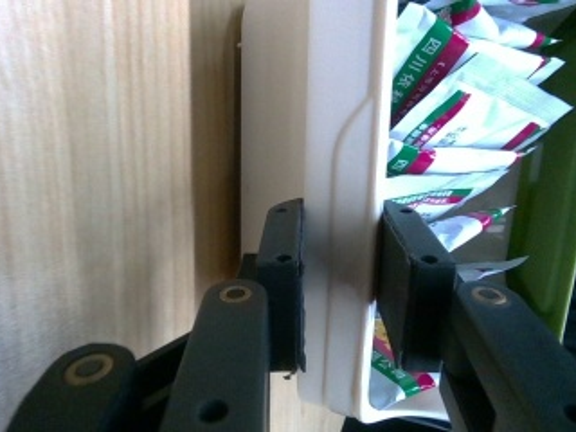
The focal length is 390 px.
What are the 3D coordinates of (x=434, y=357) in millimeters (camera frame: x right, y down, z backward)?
(29, 28, -77)

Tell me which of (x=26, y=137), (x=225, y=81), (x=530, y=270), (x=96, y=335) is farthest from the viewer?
(x=530, y=270)

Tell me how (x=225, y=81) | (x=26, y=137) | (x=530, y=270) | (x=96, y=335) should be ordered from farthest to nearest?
(x=530, y=270) → (x=225, y=81) → (x=96, y=335) → (x=26, y=137)

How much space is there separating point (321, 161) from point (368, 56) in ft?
0.080

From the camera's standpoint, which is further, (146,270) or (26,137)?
(146,270)

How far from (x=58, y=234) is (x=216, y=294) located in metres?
0.040

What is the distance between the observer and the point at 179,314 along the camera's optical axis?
0.129m

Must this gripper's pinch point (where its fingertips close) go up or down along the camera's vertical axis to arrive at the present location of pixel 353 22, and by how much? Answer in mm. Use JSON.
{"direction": "up", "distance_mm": 47}

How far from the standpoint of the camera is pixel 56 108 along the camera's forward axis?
0.264 feet

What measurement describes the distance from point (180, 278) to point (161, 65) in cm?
6.5

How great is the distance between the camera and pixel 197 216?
13.2 cm

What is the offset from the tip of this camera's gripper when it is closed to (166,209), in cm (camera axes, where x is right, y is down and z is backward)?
(-4.8, -0.8, -0.5)

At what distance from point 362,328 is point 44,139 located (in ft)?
0.262

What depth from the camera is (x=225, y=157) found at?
0.139 metres

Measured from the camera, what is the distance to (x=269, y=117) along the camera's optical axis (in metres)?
0.121

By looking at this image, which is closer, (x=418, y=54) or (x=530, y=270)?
(x=418, y=54)

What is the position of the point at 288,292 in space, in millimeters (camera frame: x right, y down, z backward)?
(0, 15, -74)

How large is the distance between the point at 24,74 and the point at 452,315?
9.1cm

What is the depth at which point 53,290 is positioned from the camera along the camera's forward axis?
3.32 inches

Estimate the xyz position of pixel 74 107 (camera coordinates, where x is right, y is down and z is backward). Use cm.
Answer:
(-4.5, -2.3, -8.4)

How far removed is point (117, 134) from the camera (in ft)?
0.315

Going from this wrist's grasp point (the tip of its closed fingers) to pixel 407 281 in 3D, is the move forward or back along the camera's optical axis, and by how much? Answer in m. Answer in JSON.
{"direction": "back", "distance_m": 0.039}

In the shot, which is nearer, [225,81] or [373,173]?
[373,173]

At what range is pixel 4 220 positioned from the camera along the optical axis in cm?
7.3

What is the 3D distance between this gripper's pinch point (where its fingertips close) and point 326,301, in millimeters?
22

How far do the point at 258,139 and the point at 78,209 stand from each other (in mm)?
61

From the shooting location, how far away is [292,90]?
103 millimetres
